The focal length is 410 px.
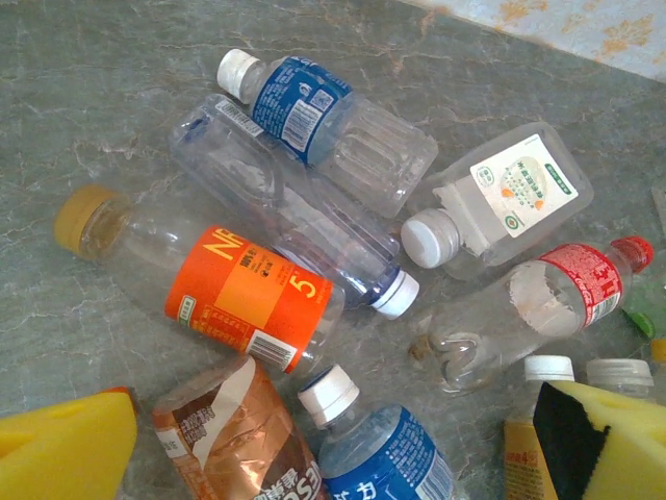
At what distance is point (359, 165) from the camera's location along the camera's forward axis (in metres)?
0.263

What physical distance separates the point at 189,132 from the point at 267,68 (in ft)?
0.246

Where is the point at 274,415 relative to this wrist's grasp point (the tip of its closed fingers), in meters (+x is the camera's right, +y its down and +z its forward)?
(-0.027, 0.045, 0.106)

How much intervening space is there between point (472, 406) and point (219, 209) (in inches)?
9.08

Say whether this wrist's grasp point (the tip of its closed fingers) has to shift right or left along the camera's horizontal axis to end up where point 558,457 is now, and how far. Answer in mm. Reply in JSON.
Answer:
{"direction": "right", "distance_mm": 46}

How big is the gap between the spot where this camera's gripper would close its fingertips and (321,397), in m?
0.135

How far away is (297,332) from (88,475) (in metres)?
0.135

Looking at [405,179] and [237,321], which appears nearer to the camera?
[237,321]

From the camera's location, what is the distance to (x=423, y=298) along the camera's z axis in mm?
312

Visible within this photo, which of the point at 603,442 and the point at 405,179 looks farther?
the point at 405,179

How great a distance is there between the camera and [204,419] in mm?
185

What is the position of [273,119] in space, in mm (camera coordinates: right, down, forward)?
(-36, -86, 266)

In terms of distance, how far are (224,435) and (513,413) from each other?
22.3 centimetres

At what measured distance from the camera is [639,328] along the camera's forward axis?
37.7 centimetres

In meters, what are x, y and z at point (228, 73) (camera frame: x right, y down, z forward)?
(-0.069, -0.124, 0.284)

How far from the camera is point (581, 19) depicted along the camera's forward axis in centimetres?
43.9

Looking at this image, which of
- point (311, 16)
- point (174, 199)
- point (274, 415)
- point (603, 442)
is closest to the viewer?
point (603, 442)

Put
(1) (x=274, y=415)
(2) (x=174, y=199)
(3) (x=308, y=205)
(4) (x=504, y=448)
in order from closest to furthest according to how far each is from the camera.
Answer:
(1) (x=274, y=415) → (3) (x=308, y=205) → (2) (x=174, y=199) → (4) (x=504, y=448)

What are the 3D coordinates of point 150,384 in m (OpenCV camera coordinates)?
(-0.103, 0.078, 0.236)

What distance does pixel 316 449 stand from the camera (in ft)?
0.819

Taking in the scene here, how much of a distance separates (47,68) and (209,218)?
0.148 m

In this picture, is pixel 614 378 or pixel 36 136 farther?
pixel 614 378

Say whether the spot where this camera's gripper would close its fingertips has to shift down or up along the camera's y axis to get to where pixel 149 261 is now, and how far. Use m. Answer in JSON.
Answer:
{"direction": "up", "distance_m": 0.029}

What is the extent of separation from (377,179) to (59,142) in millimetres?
206

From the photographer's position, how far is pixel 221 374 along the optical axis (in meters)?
0.201

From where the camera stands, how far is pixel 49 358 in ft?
0.735

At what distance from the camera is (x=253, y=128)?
0.248 meters
